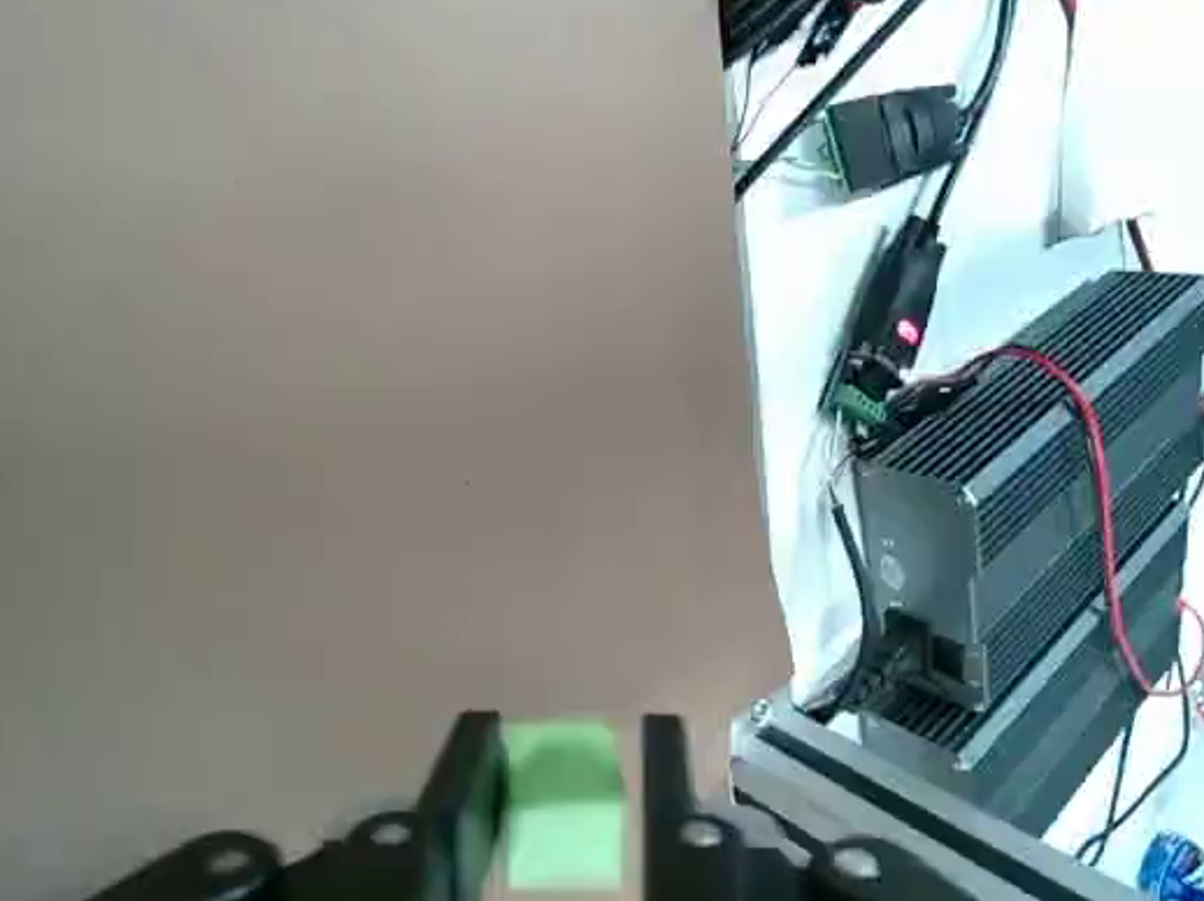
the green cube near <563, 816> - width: 1.9 cm.
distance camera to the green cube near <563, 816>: 13.6 cm.
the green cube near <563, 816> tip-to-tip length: 2.7 cm.
